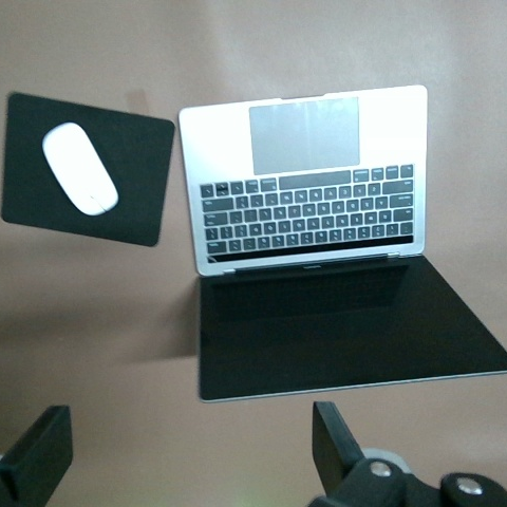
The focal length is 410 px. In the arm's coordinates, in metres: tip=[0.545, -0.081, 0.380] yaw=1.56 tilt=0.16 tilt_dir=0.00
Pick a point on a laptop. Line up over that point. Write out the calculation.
Laptop: pixel (306, 187)
Spot straight below the gripper: (210, 232)
Gap right in the image ≈ 0.123 m
Gap up in the image ≈ 0.055 m
Image right, in the arm's axes = (cos(yaw), sin(yaw)) = (cos(1.56), sin(1.56)) = (0.011, 1.000)
Image up, in the arm's axes = (-sin(yaw), cos(yaw)) = (-1.000, 0.011)
Move = gap right * image right + gap up * image up = 0.123 * (0.011, 1.000) + 0.055 * (-1.000, 0.011) = (-0.054, 0.124) m
New position = tip + move = (0.545, -0.081) + (-0.054, 0.124) = (0.491, 0.043) m
Distance to move = sqrt((-0.054)^2 + 0.124^2) = 0.135 m
Lined up to begin with (within 0.02 m)? 0.135 >= 0.02, so no
